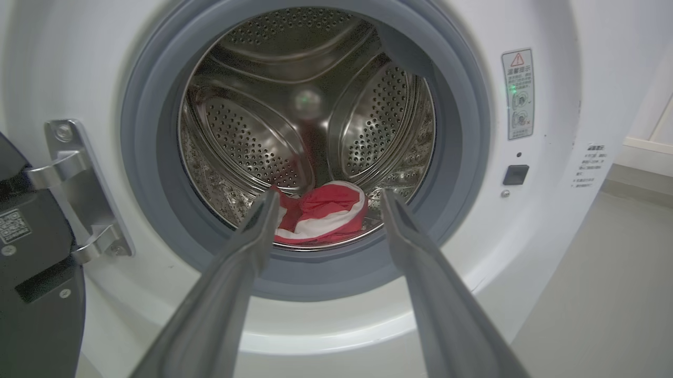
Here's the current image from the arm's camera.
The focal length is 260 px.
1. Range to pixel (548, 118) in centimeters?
23.5 cm
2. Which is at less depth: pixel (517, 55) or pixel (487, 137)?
Pixel (517, 55)
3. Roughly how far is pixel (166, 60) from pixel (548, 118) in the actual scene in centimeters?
32.7 cm
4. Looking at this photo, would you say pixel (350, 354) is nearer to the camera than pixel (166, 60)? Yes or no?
No
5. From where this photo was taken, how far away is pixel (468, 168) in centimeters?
25.2 cm
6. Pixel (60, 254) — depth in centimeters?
19.7 cm
